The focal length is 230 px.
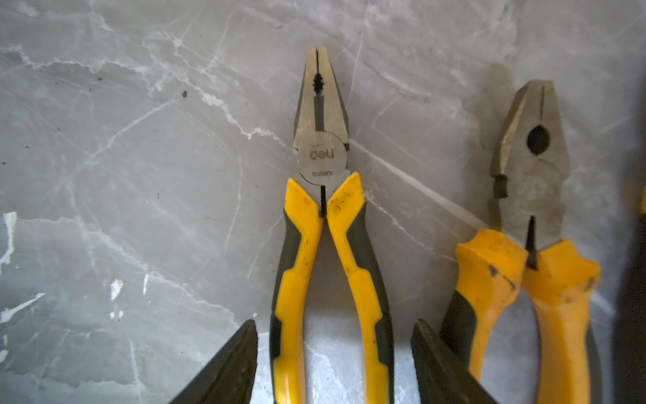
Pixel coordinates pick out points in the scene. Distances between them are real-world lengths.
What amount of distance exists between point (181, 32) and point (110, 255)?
113 millimetres

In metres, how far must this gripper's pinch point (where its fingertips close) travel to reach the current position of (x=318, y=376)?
0.03

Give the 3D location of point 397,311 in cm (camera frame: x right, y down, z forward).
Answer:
(3.2, 4.7, 10.6)

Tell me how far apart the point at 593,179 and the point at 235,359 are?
163 millimetres

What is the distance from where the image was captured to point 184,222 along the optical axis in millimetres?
114

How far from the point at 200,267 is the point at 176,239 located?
0.02 m

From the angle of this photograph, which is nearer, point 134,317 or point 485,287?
point 485,287

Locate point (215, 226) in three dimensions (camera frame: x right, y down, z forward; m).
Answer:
(-0.057, 0.011, 0.113)

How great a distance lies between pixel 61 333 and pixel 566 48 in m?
0.28

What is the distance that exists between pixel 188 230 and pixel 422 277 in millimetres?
116

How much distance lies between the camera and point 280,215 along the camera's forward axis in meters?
0.11

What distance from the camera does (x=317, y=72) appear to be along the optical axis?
0.318ft

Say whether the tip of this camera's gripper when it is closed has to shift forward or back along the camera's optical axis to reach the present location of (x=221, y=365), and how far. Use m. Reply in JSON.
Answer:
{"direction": "back", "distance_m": 0.025}

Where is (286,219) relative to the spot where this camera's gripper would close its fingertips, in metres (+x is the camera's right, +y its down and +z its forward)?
(-0.018, -0.044, 0.000)

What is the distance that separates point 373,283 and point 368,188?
0.04 m

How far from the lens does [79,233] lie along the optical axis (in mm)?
118

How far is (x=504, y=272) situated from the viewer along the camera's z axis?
0.276 ft

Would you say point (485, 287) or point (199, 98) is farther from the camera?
point (199, 98)

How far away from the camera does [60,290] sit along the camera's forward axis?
0.388 feet

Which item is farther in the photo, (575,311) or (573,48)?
(573,48)

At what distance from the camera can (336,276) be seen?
109 mm

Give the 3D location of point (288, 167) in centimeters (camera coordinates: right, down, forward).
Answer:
(-2.0, -1.6, 11.1)

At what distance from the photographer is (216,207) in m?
0.11

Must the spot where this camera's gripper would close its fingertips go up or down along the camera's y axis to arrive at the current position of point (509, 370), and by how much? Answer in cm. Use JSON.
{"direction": "down", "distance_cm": 2.0}

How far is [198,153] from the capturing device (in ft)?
0.38
